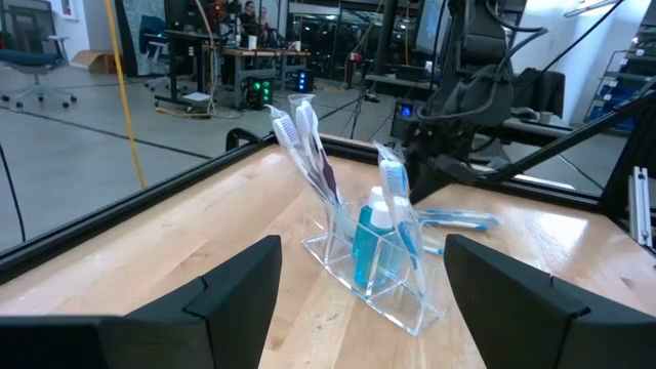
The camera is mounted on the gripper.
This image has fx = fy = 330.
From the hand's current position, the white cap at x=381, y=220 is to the right.
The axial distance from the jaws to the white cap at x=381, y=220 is 0.211 m.
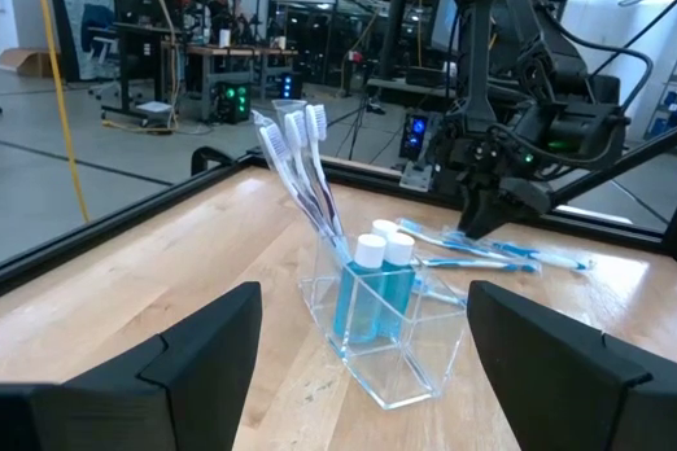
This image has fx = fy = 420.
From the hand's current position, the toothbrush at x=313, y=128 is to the left.
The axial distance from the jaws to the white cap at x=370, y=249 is 0.214 m.
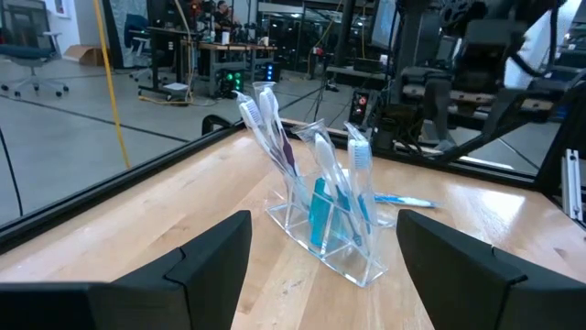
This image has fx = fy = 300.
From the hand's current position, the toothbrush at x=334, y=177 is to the right.
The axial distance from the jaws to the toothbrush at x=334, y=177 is 0.206 m.
